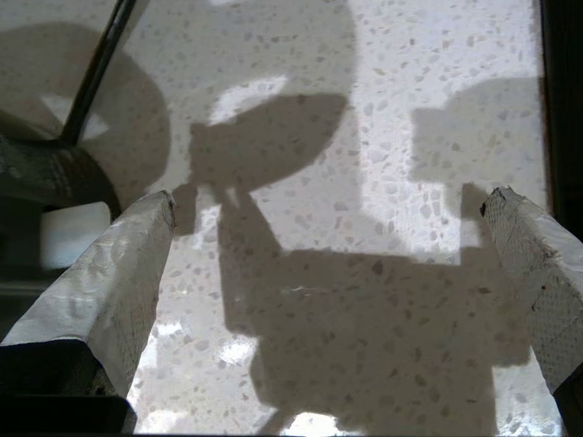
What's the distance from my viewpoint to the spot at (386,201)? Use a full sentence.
The camera is separated from the spot at (386,201) by 15.4 cm.
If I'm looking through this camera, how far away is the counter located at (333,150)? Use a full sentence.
In camera coordinates, the counter located at (333,150) has a depth of 16.4 cm.
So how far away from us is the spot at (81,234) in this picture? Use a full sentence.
From the lens, the spot at (81,234) is about 14.3 cm away.
